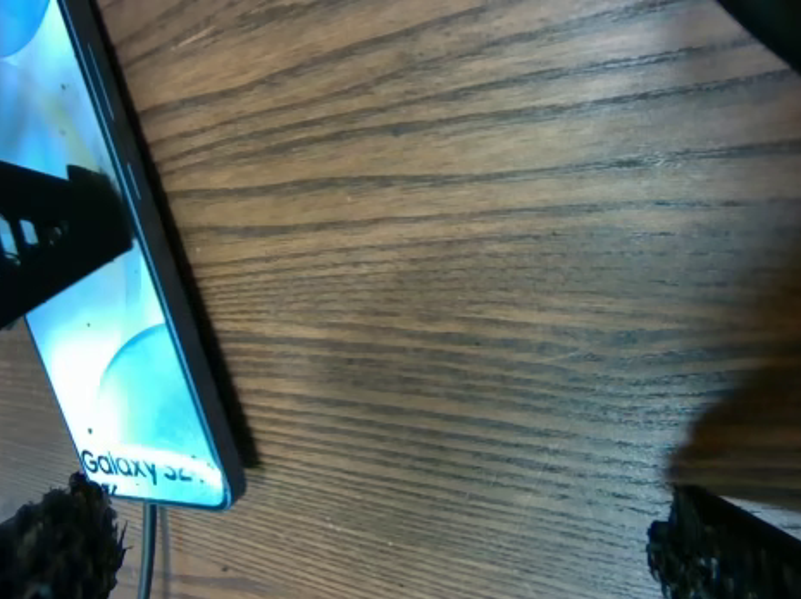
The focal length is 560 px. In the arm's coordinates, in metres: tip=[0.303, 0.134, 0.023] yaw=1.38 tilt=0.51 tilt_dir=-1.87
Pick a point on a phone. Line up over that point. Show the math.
Phone: pixel (26, 78)
Spot straight below the gripper: (475, 414)
Error right in the image ≈ -0.129 m
Error up in the image ≈ 0.070 m
Image right, in the arm's axes = (cos(yaw), sin(yaw)) = (cos(1.38), sin(1.38)) = (0.190, 0.982)
Image up, in the arm's axes = (-sin(yaw), cos(yaw)) = (-0.982, 0.190)
Move = error right × image right + error up × image up = -0.129 × (0.190, 0.982) + 0.070 × (-0.982, 0.190) = (-0.093, -0.113) m
Goal = tip + move = (0.303, 0.134) + (-0.093, -0.113) = (0.210, 0.021) m
Length of the move = √((-0.093)² + (-0.113)²) = 0.146 m
Already lined up (within 0.02 m)? 0.146 ≥ 0.02, so no
